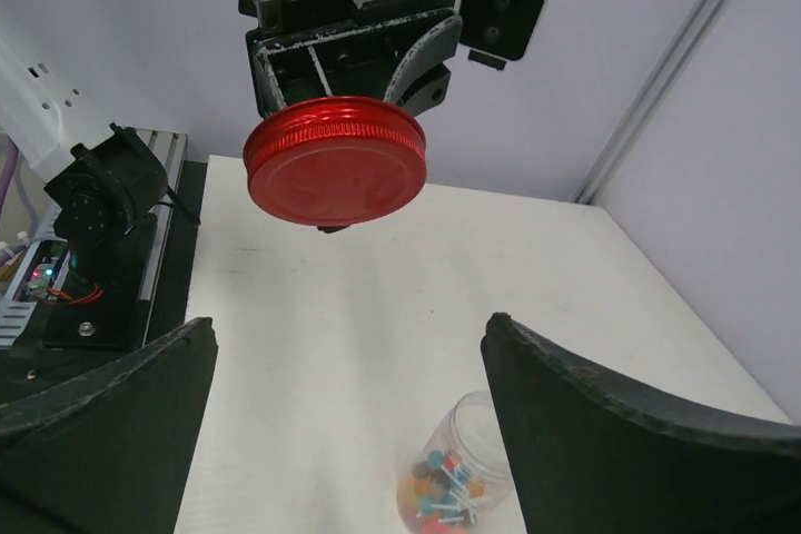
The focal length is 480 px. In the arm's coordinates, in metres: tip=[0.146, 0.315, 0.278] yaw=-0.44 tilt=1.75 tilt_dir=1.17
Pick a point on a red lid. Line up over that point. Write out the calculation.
Red lid: at (335, 150)
Where the gripper would land: below the image
Offset right in the image ≈ -0.014 m
Offset up in the image ≈ 0.031 m
Image right, in the arm's axes = (cos(yaw), sin(yaw)) = (cos(-0.44), sin(-0.44)) = (0.905, -0.426)
Image up, in the arm's axes = (-sin(yaw), cos(yaw)) = (0.426, 0.905)
Move = offset right × image right + offset up × image up = -0.014 × (0.905, -0.426) + 0.031 × (0.426, 0.905) = (0.001, 0.034) m
Goal = tip + move = (0.146, 0.315) + (0.001, 0.034) = (0.147, 0.349) m
Length of the move = √(0.001² + 0.034²) = 0.034 m
Lined up before moving (within 0.02 m)? 0.034 ≥ 0.02, so no
